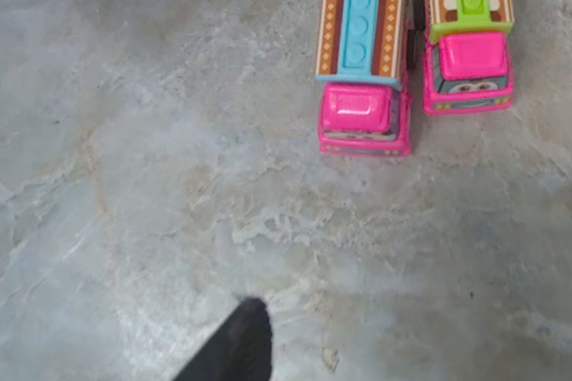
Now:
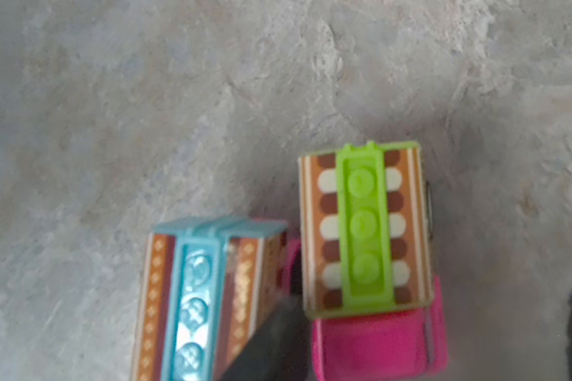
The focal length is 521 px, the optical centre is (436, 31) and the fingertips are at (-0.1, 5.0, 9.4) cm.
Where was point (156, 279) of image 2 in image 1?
[332, 7]
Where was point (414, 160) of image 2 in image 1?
out of view
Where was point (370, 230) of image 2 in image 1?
out of view
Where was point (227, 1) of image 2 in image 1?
out of view
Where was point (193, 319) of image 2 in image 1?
[358, 29]
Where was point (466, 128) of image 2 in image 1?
out of view
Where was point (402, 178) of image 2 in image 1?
out of view
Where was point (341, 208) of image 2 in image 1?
out of view
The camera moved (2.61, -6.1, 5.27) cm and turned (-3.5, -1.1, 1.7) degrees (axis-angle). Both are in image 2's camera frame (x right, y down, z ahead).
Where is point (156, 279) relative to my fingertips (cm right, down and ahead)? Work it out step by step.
In image 1: (332, 7)
Lens distortion: small
Corrected for the turn = (332, 7) rotated by (3.5, 1.1, -1.7) degrees = (341, -22)
Parallax in y = -22 − 279 = -301 px
Pixels from centre = -22 − 31 = -53 px
Depth = (focal length × move down − pixels from centre × move ahead) / parallax = (521 × (-6.1) − (-53) × 5.27) / (-301) = (-3178.1 − (-279.31)) / (-301) = -2898.79 / (-301) = 9.6 cm
Right of the camera ≈ -5.2 cm
Down from the camera ≈ 4.3 cm
Offset = (right, down, depth) − fingertips = (-5.2, 4.3, 9.6) − (-0.1, 5.0, 9.4) = (-5.1, -0.7, 0.2) cm
Between the fingers? no
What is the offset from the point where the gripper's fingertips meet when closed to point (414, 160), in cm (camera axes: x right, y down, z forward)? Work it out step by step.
In image 1: out of view, so can't triangulate
Estimated depth ≈ 10.5 cm
Right of the camera = (x − centre x) × depth / focal length = (414 − 436) × 10.5 / 521 = -0.4 cm
Down from the camera = (y − centre y) × depth / focal length = (160 − 31) × 10.5 / 521 = 2.6 cm
Offset = (right, down, depth) − fingertips = (-0.4, 2.6, 10.5) − (-0.1, 5.0, 9.4) = (-0.3, -2.4, 1.1) cm
Between the fingers? no
